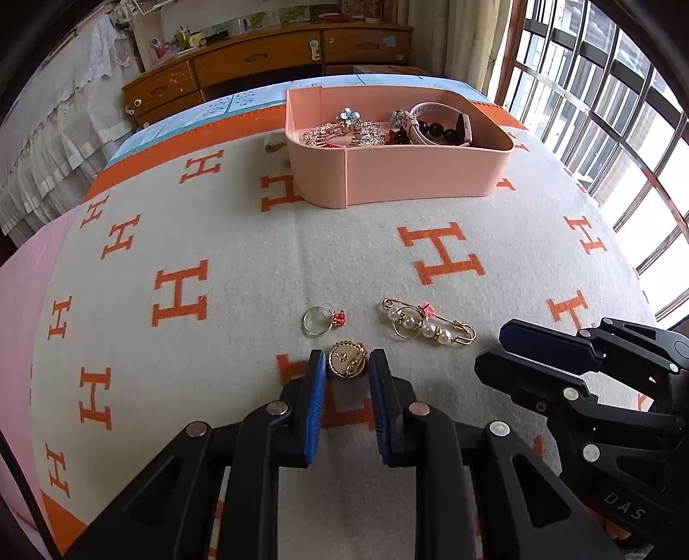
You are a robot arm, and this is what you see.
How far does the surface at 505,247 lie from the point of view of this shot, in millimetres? It's 161 mm away.
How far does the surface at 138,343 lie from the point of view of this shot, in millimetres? It's 135 mm away.
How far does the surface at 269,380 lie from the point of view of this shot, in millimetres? It's 126 mm away.
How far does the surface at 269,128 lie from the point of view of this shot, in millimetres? It's 243 mm away.
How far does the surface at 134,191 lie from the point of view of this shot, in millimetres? It's 214 mm away.
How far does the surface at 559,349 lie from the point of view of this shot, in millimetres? It's 95 mm away.
